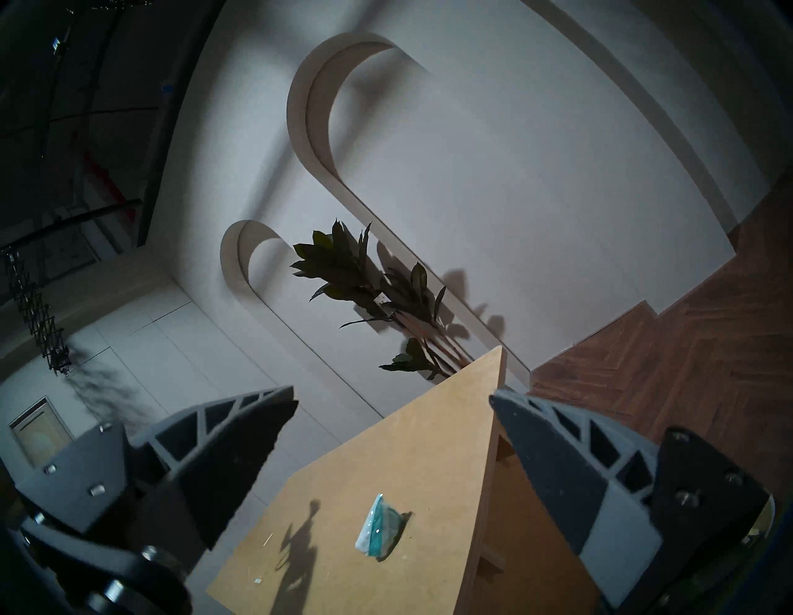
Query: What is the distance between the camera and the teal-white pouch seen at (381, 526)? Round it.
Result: 40 cm.
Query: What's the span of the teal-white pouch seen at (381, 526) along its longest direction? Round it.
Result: My estimate is 7 cm.
